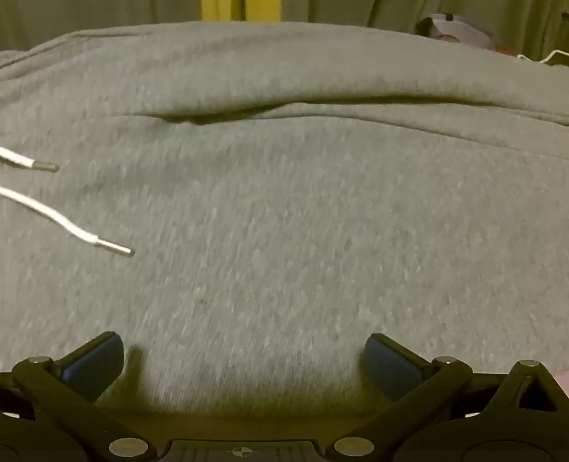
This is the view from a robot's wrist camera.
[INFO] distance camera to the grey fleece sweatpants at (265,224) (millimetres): 216
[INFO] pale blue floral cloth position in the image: No pale blue floral cloth in this image
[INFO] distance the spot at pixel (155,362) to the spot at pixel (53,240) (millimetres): 107
